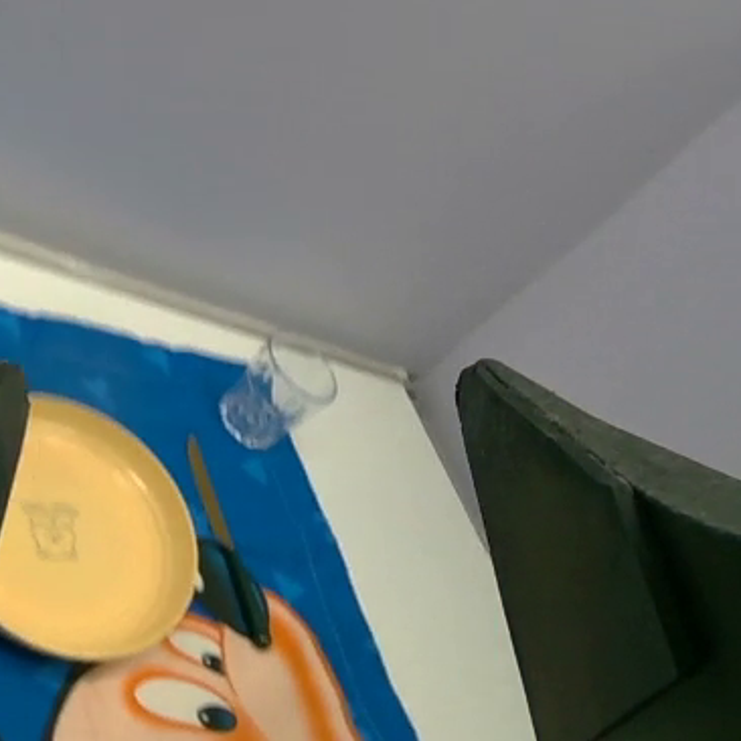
Query: Should the TCP slide left or right to align with the plate at (81,529)? Tell me briefly. Answer 'missing' if you can't see it.
Result: From what I can see, left.
